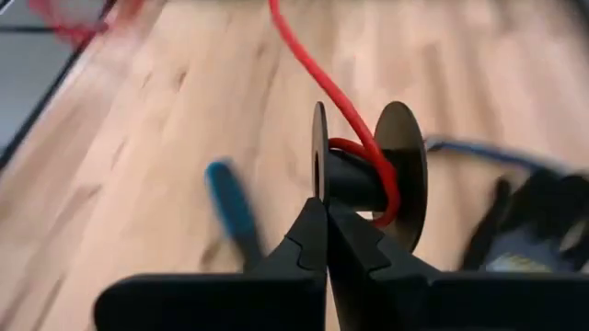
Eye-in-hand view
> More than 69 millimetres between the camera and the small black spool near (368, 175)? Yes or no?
yes
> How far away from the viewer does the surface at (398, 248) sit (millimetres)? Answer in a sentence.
In camera coordinates, the surface at (398, 248) has a depth of 67 millimetres.
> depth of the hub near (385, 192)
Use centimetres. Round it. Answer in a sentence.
The camera sees the hub near (385, 192) at a depth of 12 centimetres.
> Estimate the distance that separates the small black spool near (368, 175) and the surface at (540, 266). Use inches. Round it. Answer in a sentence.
Going straight from the small black spool near (368, 175) to the surface at (540, 266) covers 9 inches.
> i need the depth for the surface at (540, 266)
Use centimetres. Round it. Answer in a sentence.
The distance from the camera to the surface at (540, 266) is 25 centimetres.
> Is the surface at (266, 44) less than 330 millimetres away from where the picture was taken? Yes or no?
no
